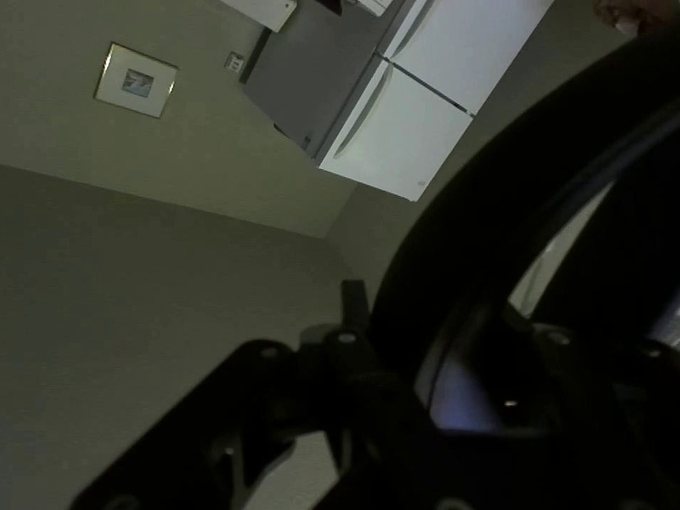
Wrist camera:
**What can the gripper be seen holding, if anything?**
nothing that can be seen

**Depth of point (50, 145) from the viewer?**
It's about 2.20 metres away.

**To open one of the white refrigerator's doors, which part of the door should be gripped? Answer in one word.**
handle

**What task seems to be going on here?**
no clear task visible

